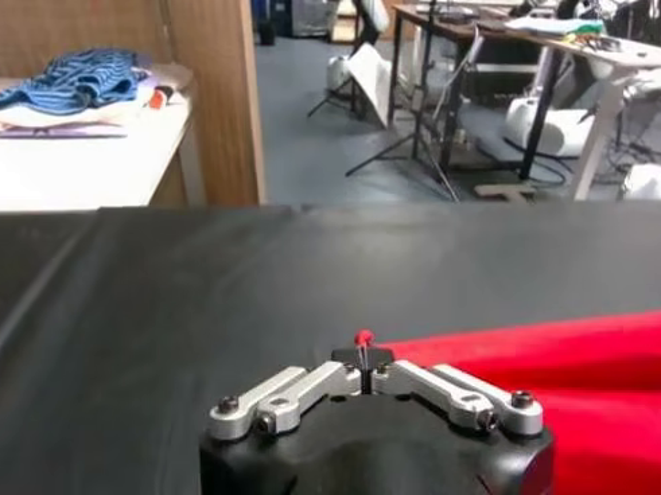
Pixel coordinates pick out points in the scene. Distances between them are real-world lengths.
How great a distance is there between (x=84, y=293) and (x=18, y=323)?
5.1 cm

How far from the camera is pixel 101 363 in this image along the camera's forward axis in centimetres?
32.2

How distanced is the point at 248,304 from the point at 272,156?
7.626 ft

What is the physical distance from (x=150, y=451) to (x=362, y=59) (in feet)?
10.18

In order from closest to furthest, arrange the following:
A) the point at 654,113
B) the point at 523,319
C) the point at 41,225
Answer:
the point at 523,319
the point at 41,225
the point at 654,113

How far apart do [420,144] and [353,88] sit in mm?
1007

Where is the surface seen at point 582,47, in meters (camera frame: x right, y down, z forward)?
(0.847, -0.671, 1.449)

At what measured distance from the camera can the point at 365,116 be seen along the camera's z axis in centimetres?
323.7

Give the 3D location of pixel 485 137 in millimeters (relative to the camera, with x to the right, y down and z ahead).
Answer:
(1047, -739, 2950)

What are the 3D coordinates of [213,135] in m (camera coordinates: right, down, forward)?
(-0.266, -0.256, 1.017)

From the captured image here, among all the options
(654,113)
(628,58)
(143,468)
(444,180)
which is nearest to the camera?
(143,468)

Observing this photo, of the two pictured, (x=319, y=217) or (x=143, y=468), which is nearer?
(x=143, y=468)

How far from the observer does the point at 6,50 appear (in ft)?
3.42

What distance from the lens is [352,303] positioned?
0.38m

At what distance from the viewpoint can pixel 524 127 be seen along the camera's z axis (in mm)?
2713

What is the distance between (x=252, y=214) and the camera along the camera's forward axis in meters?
0.50

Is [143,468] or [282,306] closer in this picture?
[143,468]

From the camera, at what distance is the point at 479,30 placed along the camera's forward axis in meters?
1.93

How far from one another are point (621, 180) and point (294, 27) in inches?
181.50

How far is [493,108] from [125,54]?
3233 millimetres

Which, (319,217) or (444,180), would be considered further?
(444,180)

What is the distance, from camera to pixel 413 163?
2.56m

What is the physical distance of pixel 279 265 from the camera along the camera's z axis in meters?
0.42
